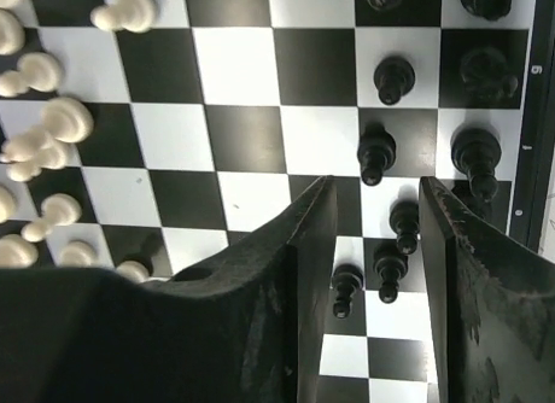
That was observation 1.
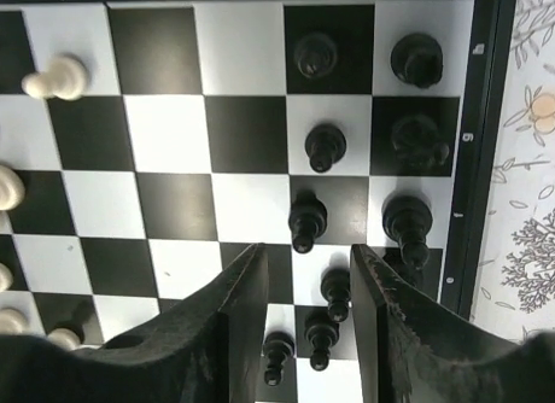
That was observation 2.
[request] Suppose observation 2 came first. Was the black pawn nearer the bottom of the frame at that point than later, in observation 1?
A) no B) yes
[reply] B
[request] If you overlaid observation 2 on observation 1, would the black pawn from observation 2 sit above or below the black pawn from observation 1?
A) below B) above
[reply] A
